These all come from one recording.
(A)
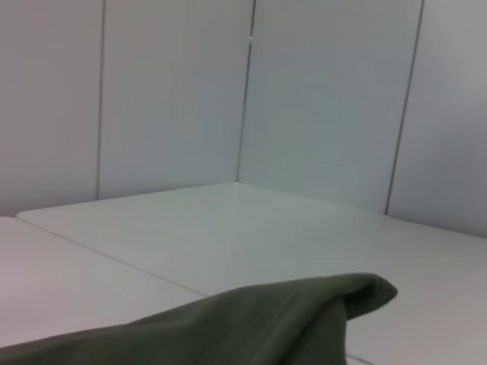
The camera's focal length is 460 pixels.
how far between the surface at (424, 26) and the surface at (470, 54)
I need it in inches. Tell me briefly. Just about 4.2 inches.
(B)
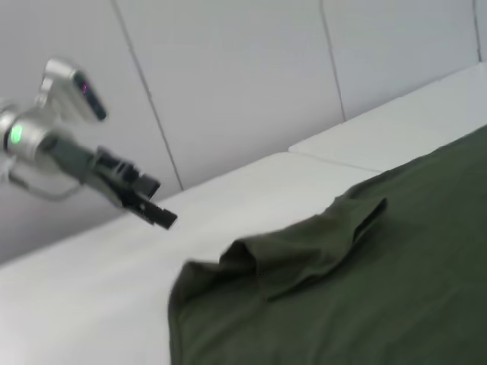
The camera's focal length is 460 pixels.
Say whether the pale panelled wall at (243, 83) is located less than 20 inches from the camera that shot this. No.
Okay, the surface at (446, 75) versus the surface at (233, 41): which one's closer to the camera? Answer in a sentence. Pretty sure it's the surface at (233, 41).
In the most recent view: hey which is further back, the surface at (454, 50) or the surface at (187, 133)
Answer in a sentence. It's the surface at (454, 50).
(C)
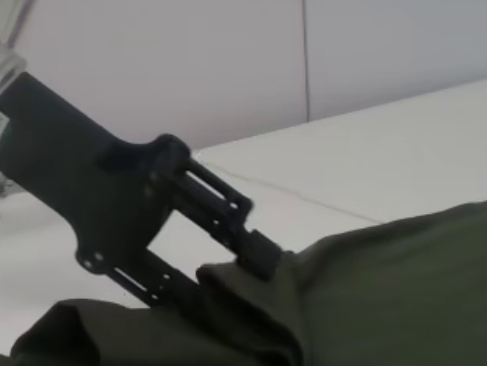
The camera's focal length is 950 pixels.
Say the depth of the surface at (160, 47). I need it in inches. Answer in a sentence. The depth is 36.4 inches.
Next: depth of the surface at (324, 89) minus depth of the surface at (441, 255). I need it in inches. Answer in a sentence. It's 17.6 inches farther away.
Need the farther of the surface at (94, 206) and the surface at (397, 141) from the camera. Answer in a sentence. The surface at (397, 141) is more distant.
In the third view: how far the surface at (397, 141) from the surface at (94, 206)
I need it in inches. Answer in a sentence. My estimate is 19.4 inches.
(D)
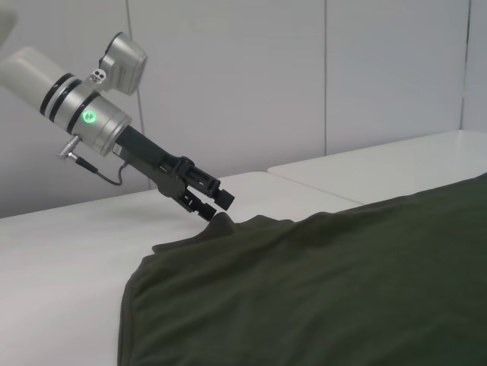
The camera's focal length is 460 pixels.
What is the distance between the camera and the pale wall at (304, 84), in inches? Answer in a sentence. I'd estimate 38.5 inches.
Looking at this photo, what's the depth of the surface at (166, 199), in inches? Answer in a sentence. I'd estimate 29.8 inches.
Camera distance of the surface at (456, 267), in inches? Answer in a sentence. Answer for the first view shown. I'd say 27.1 inches.
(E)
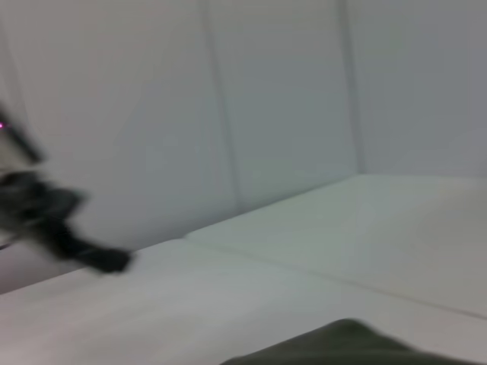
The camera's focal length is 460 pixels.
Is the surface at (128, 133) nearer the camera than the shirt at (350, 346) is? No.
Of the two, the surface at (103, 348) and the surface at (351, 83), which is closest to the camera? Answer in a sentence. The surface at (103, 348) is the nearer one.
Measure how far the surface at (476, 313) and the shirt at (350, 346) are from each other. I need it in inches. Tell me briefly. Estimated: 5.2 inches.
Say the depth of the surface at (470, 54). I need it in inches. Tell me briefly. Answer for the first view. 34.1 inches or so.
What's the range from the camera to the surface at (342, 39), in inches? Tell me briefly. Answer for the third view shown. About 40.8 inches.
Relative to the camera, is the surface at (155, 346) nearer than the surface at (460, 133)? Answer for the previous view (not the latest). Yes.
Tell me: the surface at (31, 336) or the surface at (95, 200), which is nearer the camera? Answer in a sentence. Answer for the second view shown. The surface at (31, 336) sits closer.
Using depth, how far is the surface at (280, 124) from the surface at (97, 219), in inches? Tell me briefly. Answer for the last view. Just about 19.2 inches.
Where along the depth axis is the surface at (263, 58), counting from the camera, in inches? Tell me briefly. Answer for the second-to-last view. Close to 36.3 inches.
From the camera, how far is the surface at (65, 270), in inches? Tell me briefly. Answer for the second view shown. 26.0 inches, roughly.
